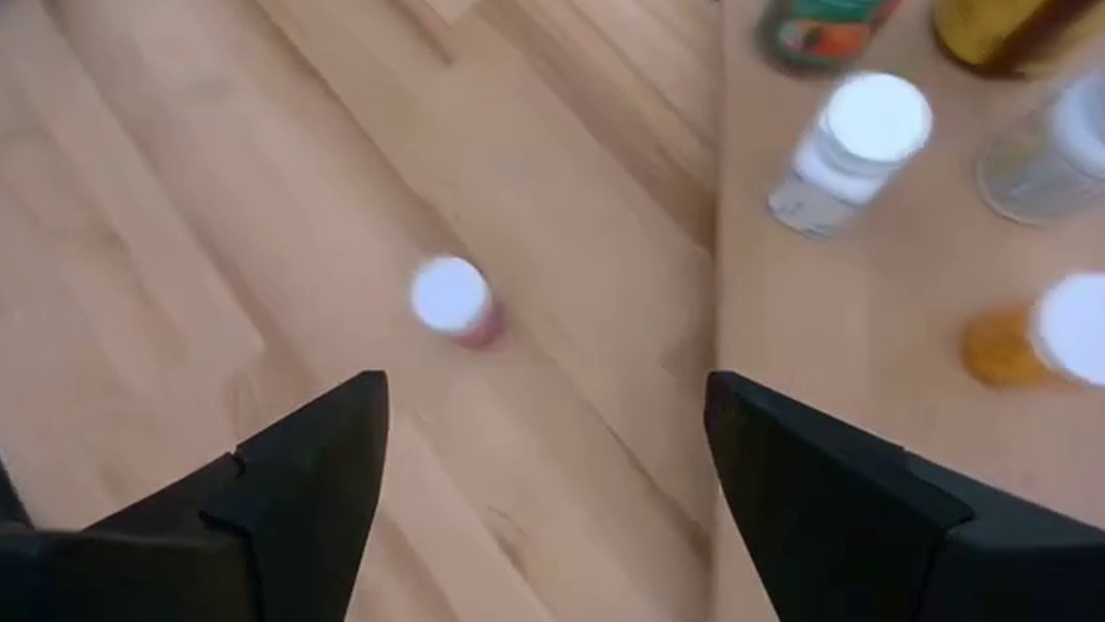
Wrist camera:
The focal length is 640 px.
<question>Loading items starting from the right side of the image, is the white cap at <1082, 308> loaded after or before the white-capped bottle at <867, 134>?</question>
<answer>before</answer>
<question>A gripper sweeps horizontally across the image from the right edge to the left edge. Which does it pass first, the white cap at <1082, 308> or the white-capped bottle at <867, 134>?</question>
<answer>the white cap</answer>
